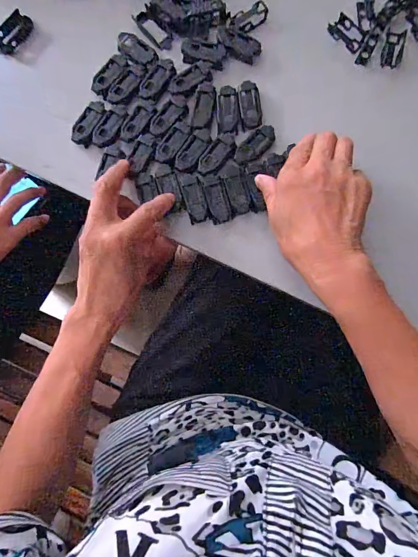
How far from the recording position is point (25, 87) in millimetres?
397

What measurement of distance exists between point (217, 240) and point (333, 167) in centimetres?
13.0

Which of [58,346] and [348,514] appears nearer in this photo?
[348,514]

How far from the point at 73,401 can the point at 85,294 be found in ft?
0.321

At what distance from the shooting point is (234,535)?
19.8 centimetres

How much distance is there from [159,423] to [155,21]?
45.2 cm

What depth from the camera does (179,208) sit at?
1.177 feet

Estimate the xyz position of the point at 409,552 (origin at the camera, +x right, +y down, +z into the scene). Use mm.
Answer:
(109, 149, 191)

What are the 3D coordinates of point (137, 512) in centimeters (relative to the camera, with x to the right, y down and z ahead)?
(-4.2, 13.9, 20.9)

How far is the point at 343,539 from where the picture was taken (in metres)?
0.208

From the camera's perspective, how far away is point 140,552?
0.595ft

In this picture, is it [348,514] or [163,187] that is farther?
[163,187]

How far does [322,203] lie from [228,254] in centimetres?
11.2

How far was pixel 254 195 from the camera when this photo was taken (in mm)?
356

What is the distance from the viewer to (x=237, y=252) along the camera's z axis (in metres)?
0.362

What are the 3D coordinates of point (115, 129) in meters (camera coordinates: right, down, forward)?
(-0.098, -0.156, 0.369)

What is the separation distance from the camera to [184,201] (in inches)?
14.00

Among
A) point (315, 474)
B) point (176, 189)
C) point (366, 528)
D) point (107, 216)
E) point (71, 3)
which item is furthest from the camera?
point (71, 3)

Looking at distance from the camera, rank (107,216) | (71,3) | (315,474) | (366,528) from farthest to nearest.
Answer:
(71,3), (107,216), (315,474), (366,528)

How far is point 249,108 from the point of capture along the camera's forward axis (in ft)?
1.187

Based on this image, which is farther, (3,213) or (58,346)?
(3,213)

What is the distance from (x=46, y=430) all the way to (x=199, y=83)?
369 mm

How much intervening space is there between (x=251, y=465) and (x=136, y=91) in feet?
1.207
